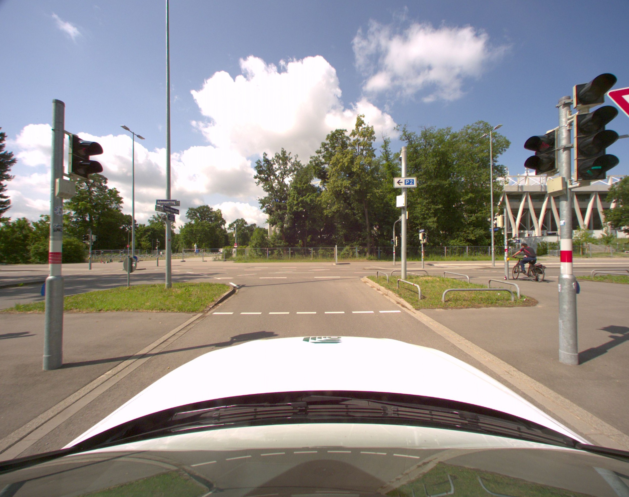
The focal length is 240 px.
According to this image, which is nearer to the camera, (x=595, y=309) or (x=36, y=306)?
(x=595, y=309)

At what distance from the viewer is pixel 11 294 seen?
8655 millimetres

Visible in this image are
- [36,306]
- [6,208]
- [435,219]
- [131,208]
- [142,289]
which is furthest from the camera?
[6,208]

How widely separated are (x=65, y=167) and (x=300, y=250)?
1437 inches

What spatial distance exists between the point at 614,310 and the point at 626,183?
82.0 meters

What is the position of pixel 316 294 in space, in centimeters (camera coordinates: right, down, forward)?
(-10, 160, 810)

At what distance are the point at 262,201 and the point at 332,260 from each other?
14876 millimetres

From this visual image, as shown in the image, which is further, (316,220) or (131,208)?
(316,220)

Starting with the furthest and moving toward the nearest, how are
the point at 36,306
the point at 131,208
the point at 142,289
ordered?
1. the point at 131,208
2. the point at 142,289
3. the point at 36,306

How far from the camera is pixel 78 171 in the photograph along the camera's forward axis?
3259mm

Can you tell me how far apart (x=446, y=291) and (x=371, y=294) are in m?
2.38

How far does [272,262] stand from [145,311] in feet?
91.3

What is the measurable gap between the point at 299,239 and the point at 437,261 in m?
22.9

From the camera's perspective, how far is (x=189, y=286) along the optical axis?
8.83 metres

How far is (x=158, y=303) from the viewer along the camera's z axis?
250 inches

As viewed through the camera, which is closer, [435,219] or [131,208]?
[131,208]

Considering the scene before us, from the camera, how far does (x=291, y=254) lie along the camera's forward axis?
40635mm

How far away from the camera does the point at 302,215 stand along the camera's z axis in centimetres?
3934

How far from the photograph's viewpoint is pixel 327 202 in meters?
39.7

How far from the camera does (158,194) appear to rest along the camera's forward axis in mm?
8821

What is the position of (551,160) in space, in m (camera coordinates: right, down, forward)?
(3.22, -1.19, 3.25)

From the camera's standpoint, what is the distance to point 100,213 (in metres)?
63.0

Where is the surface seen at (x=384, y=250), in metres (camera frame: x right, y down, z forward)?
(11.25, 0.58, 40.04)
